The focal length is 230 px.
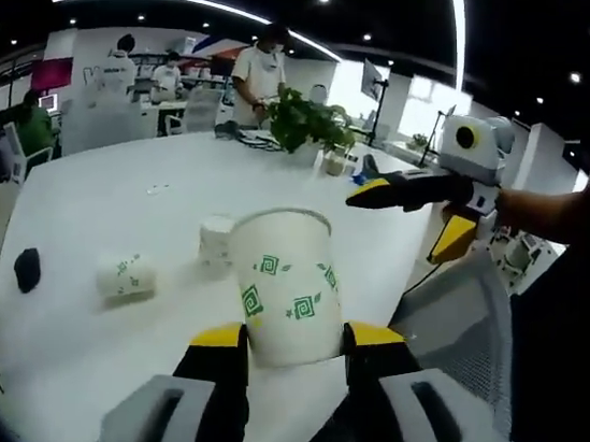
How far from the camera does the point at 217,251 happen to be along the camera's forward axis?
0.31 meters

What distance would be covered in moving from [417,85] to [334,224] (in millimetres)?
5893

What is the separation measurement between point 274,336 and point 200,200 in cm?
48.8

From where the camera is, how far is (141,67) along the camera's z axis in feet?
10.52

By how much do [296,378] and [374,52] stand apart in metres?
5.86

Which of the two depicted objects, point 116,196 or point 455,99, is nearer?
point 116,196

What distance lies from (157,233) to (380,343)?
16.73 inches

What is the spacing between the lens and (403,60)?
12.886 feet

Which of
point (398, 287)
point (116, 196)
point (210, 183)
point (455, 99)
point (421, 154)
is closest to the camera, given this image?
point (398, 287)

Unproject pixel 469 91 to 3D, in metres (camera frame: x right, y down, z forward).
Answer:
(4.182, -3.058, 3.562)

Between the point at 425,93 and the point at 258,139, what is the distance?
17.567 feet

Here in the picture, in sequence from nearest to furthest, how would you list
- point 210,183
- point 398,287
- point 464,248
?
point 464,248 < point 398,287 < point 210,183

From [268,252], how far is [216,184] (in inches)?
21.86

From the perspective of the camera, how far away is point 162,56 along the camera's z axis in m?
3.49

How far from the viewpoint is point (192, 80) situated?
4.20m

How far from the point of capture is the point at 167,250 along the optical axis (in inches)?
13.92

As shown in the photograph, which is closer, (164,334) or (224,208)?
(164,334)

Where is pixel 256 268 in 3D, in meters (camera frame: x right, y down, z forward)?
(-0.019, 0.024, 0.111)

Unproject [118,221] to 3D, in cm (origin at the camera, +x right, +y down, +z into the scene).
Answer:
(-37.2, 0.2, 37.5)

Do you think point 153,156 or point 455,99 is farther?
point 455,99

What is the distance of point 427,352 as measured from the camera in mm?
265

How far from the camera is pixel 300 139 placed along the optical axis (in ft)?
2.81

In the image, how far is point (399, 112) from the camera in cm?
484.0
